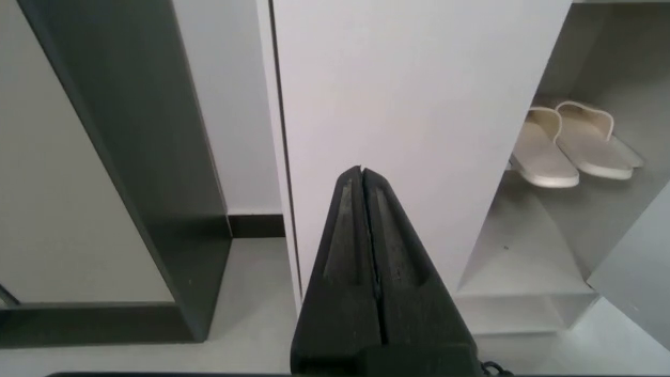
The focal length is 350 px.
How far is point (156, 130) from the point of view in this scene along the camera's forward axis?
47.3cm

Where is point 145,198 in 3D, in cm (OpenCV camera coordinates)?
(-24.0, 1.2, 44.5)

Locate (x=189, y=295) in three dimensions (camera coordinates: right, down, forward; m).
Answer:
(-0.241, 0.177, 0.578)

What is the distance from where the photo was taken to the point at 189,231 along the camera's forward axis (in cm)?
58.2

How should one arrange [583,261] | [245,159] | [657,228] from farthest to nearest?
1. [245,159]
2. [583,261]
3. [657,228]

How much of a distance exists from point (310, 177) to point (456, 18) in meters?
0.21

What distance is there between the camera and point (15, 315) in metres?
0.60

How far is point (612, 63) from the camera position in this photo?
0.52m

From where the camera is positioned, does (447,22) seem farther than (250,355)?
No

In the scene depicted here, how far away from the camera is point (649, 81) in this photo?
46.6cm

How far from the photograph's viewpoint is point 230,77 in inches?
23.66

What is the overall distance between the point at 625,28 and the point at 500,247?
371 mm

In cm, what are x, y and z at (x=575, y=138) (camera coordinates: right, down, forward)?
(33.0, -6.9, 48.7)

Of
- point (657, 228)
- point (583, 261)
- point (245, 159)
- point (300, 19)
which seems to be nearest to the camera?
point (300, 19)

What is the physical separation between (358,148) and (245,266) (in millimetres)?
494

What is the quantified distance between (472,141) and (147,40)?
0.42m

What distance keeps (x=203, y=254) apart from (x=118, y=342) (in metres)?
0.22

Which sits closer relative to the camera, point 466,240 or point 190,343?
point 466,240

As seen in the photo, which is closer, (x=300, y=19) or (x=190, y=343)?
(x=300, y=19)

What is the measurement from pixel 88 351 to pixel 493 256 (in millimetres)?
739

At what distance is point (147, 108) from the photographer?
1.479 feet

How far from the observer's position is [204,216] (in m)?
0.65

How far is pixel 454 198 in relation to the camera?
428 mm
